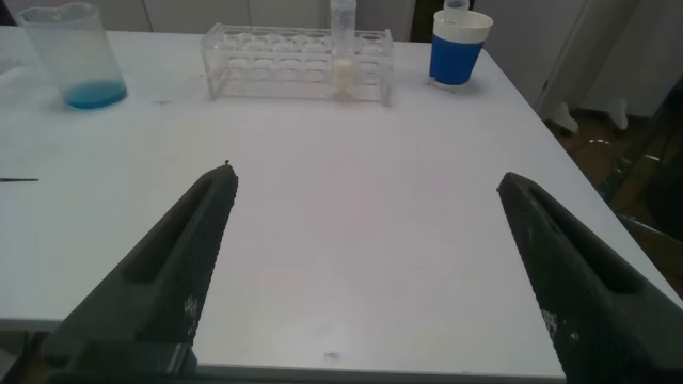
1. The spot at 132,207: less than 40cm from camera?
Yep
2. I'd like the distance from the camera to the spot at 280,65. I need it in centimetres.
Roughly 46.3cm
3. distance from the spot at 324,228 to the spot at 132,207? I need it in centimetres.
Roughly 17.6cm
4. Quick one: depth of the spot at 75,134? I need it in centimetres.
Roughly 39.4cm
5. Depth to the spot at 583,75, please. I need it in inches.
Roughly 63.0in
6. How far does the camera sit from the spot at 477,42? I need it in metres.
Roughly 0.454m
